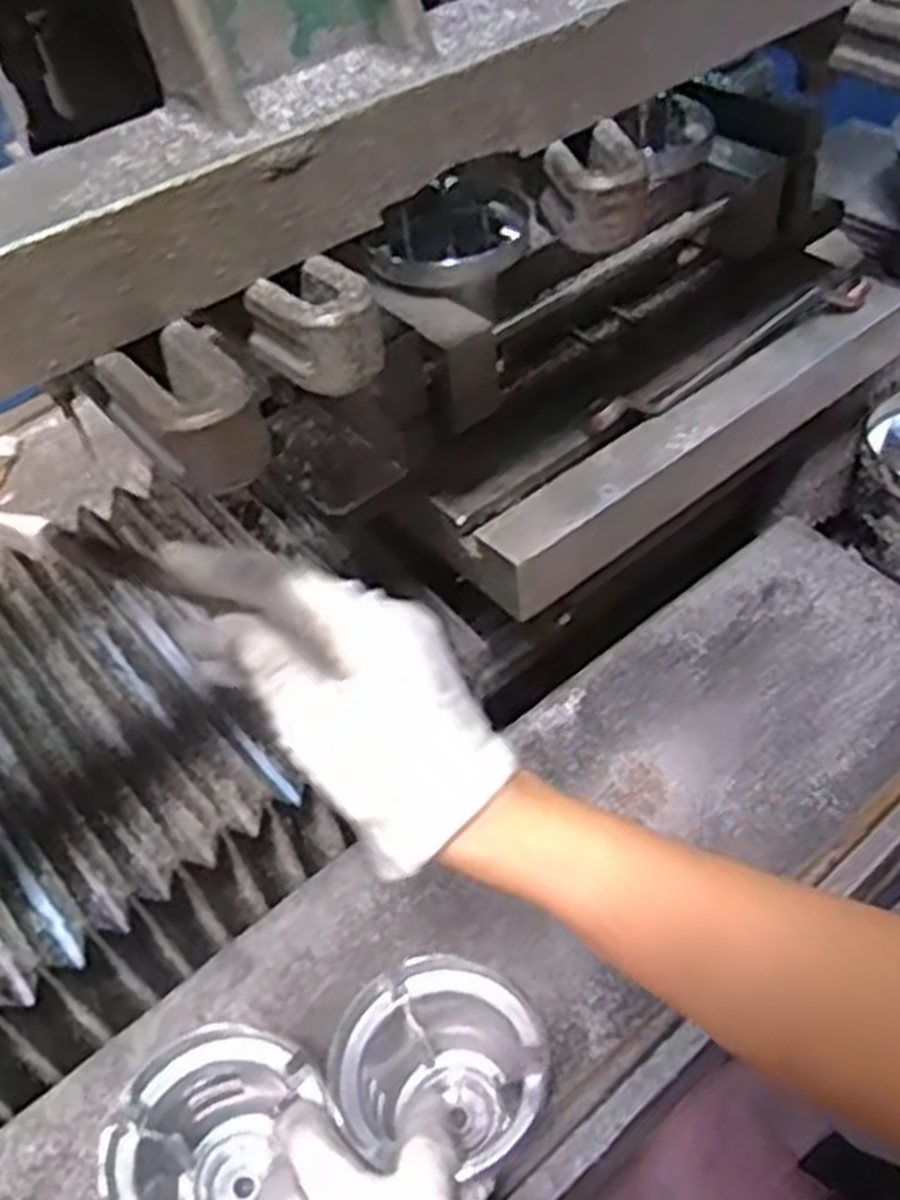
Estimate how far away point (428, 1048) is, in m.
0.427
